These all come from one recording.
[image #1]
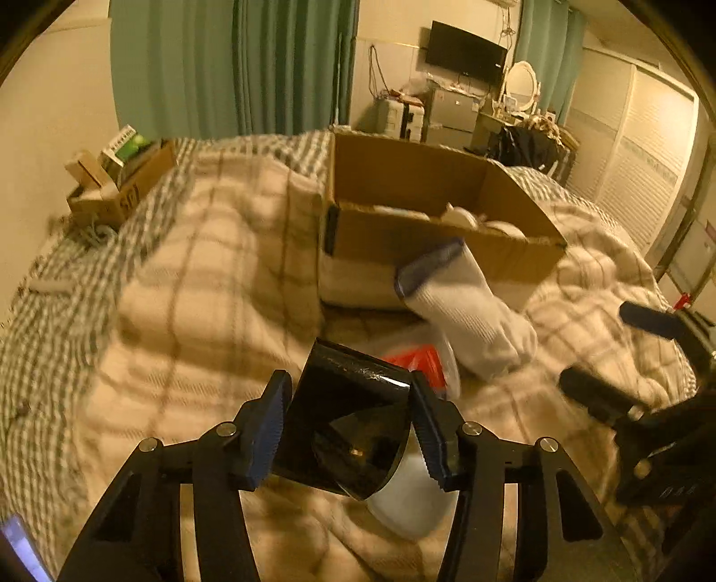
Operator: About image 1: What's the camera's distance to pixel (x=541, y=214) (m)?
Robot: 0.218 meters
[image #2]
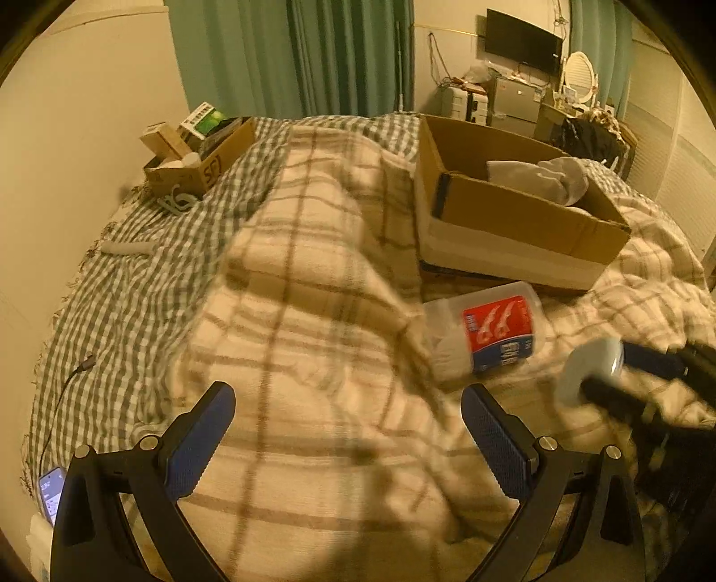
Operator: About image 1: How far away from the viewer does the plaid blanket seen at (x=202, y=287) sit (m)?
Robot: 0.173 meters
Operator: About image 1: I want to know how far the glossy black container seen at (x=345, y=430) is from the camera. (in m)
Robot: 0.100 meters
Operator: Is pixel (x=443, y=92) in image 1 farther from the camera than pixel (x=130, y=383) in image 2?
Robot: yep
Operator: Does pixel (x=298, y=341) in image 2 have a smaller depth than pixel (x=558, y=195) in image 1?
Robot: yep
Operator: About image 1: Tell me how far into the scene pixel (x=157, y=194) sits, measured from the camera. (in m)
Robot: 0.311 meters
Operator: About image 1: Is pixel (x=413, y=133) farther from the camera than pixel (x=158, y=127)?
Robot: yep
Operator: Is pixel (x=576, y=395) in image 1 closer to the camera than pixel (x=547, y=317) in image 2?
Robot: yep
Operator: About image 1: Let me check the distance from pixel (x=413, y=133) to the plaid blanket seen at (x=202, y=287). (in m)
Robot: 1.978 meters
